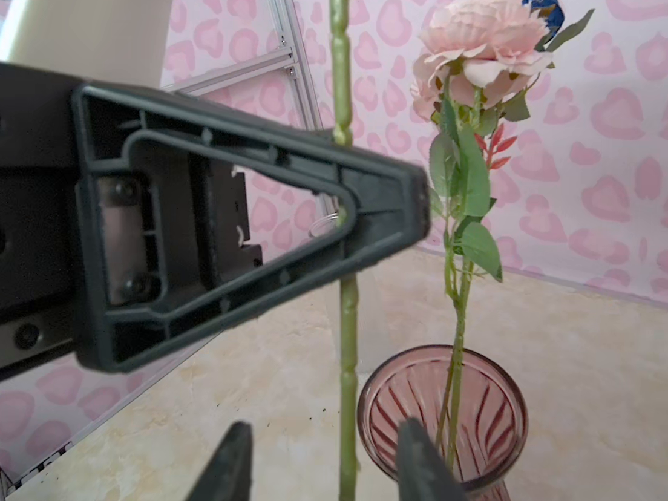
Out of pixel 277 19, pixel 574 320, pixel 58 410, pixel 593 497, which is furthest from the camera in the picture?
pixel 277 19

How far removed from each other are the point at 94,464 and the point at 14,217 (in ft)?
1.998

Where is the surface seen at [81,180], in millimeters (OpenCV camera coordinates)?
(-59, -15, 92)

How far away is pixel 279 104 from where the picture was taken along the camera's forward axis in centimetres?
83.6

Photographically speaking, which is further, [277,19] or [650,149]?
[277,19]

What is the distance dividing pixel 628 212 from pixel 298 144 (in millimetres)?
627

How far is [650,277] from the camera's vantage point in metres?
0.583

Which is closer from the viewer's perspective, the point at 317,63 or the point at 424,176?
the point at 424,176

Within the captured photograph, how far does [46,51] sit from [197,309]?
0.248ft

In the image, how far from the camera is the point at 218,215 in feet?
0.372

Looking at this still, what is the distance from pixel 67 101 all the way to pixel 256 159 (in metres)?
0.047

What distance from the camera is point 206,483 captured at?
77 millimetres

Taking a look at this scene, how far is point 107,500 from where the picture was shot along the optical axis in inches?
20.28

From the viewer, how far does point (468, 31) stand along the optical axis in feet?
0.733

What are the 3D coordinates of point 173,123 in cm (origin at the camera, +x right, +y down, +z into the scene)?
(-3.7, -2.7, 9.0)

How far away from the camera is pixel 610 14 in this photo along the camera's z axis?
47.1 centimetres

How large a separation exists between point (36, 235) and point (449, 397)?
25.8cm

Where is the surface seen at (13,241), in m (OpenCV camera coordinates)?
(-0.070, -0.002, 0.087)

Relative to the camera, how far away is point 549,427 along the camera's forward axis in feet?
1.515

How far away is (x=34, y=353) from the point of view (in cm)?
9.7

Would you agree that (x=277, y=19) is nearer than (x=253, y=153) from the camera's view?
No

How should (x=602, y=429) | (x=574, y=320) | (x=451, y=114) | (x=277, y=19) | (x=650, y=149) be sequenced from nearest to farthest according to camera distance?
(x=451, y=114) → (x=602, y=429) → (x=650, y=149) → (x=574, y=320) → (x=277, y=19)

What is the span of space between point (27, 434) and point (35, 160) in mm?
747
